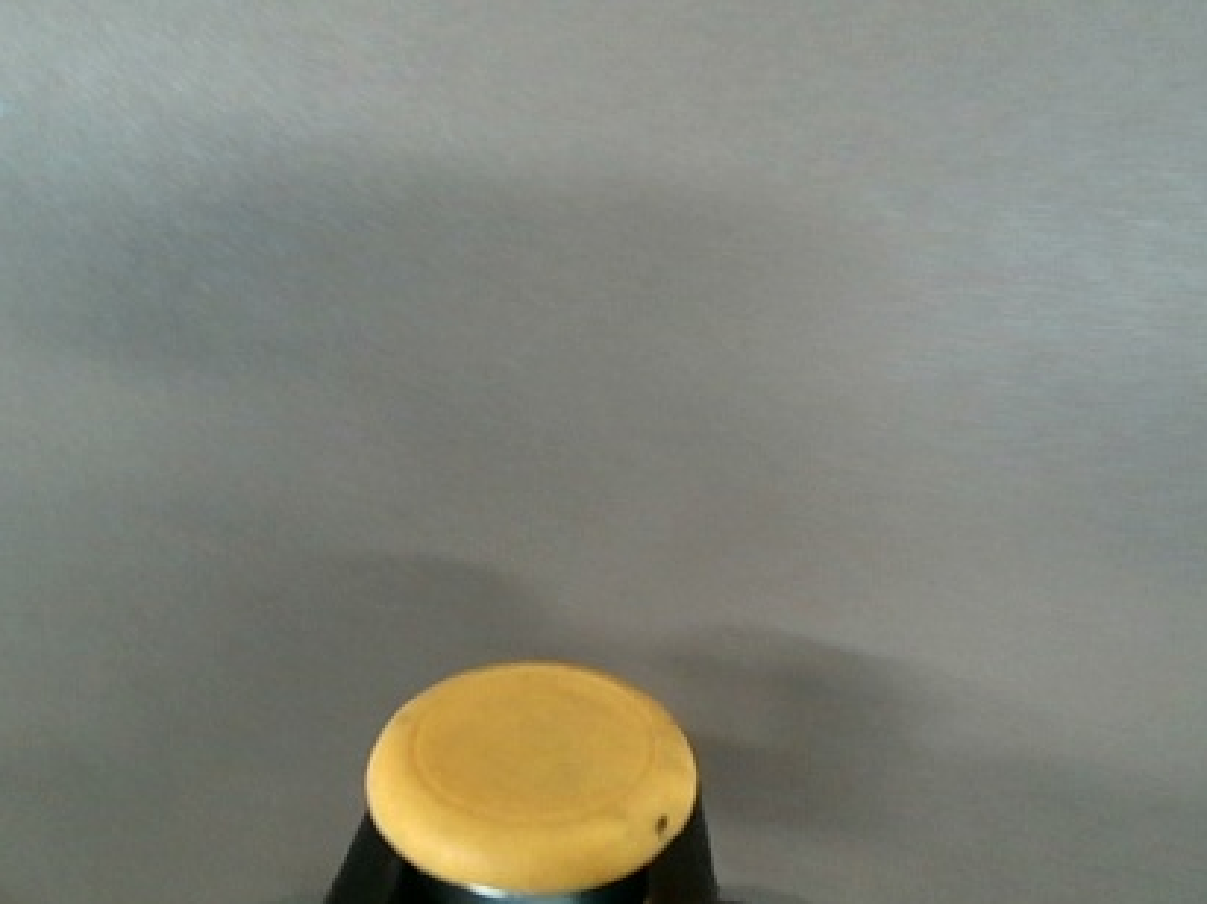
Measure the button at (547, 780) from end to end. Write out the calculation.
True span ≈ 4.0 cm
Edges: (365, 780), (697, 780)
Span in the image = 697 − 365 = 332 px
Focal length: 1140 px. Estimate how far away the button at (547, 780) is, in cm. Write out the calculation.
Depth = focal length × true span ÷ span in the image = 1140 × 4.0 ÷ 332 = 13.7 cm
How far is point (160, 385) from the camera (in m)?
0.20
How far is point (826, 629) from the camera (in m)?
0.19
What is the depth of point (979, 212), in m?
0.17
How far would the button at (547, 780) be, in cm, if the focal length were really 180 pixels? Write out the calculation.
Depth = focal length × true span ÷ span in the image = 180 × 4.0 ÷ 332 = 2.2 cm
